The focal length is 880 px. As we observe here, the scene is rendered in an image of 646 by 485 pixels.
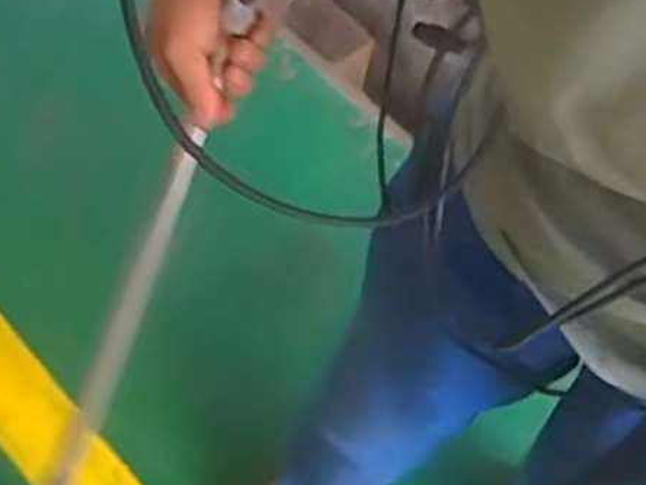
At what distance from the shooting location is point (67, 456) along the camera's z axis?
861 millimetres

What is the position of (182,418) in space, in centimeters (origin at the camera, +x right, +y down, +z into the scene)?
(-23.6, 29.7, 141.9)

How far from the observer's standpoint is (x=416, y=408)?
794 millimetres

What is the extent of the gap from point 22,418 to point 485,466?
697mm

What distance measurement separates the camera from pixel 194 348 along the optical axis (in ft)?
4.79

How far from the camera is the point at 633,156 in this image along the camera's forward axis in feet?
1.10

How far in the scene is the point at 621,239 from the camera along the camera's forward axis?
0.46 meters

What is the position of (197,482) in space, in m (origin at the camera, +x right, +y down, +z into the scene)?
(-0.208, 0.396, 1.385)

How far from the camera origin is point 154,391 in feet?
4.66

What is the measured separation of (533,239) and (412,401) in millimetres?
310

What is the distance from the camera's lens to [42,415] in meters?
1.29

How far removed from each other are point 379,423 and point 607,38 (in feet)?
1.98

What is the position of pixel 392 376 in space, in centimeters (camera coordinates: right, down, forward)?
(6.0, 12.3, 78.5)

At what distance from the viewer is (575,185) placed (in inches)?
18.52

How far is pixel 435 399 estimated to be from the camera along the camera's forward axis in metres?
0.78
